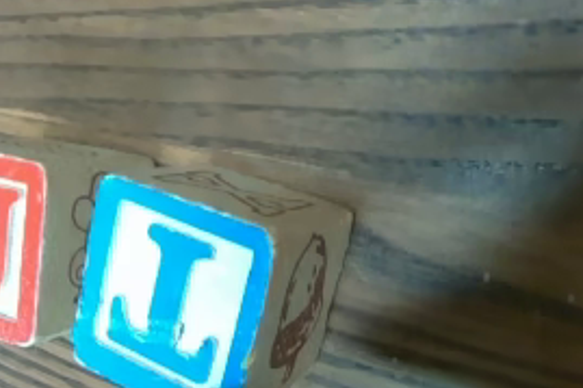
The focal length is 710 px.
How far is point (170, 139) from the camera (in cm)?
13.4
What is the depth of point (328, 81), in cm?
12.0
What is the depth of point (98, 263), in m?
0.103
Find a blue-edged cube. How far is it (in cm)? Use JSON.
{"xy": [213, 246], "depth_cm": 9.4}
